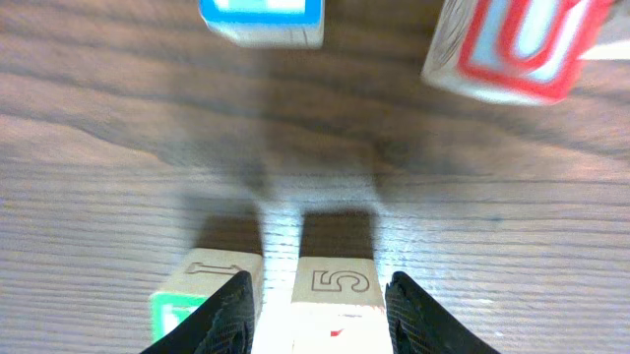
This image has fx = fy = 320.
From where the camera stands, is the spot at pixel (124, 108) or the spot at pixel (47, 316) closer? The spot at pixel (124, 108)
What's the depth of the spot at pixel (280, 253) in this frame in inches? 5.0 inches
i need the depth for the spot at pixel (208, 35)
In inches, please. 4.2 inches
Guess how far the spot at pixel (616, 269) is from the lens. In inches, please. 4.9 inches
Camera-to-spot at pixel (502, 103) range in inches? 4.3 inches
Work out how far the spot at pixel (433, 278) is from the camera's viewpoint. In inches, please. 5.0 inches
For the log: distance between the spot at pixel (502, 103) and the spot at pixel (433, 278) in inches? 2.8 inches
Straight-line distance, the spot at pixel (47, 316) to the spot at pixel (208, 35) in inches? 5.5 inches
